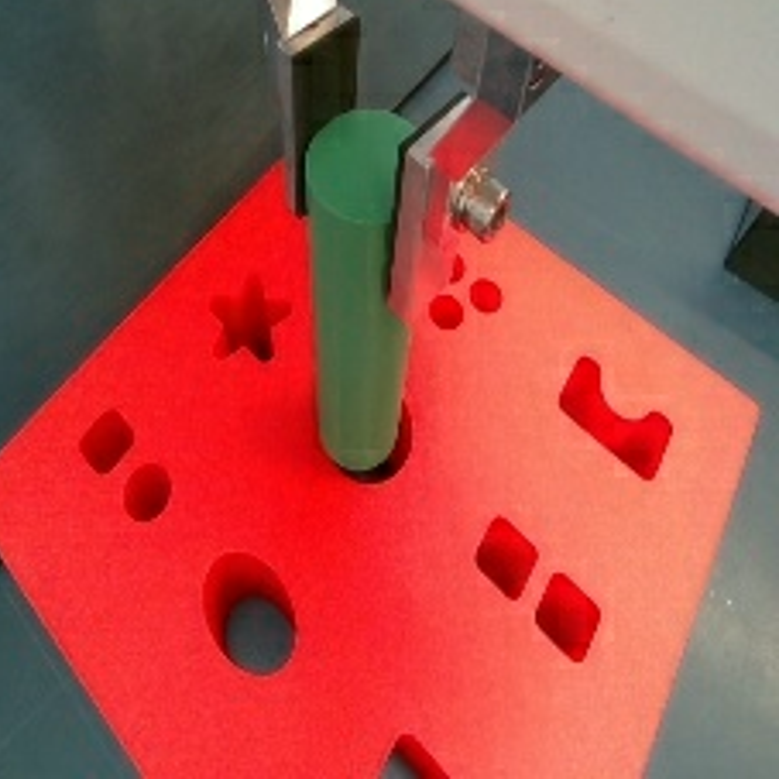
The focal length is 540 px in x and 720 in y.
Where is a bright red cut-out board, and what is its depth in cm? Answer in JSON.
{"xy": [516, 602], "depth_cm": 18.9}
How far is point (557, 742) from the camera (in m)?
0.170
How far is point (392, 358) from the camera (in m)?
0.160
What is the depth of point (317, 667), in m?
0.180
